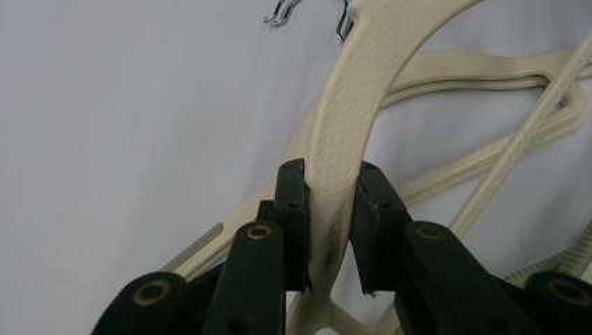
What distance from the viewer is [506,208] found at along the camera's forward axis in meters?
0.14

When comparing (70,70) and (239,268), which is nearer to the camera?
(239,268)

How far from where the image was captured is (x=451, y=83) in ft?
0.51

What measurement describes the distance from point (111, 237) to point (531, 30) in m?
0.26

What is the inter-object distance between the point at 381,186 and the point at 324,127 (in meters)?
0.02

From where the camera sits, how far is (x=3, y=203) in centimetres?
20.7

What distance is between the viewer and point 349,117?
0.08 metres

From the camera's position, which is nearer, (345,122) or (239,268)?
(239,268)

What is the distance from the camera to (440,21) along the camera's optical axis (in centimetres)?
7.7

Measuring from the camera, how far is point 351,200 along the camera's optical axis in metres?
0.09

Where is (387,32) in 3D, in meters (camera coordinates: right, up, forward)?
(0.022, 0.033, 0.074)

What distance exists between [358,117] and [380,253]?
3.5 centimetres

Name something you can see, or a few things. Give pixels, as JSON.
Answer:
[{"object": "cream hanger", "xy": [356, 105]}]

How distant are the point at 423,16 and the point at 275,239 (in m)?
0.07

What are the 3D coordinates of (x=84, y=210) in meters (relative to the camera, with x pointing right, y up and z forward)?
(-0.134, -0.027, 0.190)

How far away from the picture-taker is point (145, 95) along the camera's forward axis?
206mm

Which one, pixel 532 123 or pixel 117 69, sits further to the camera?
pixel 117 69

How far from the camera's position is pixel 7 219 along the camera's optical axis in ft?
0.66
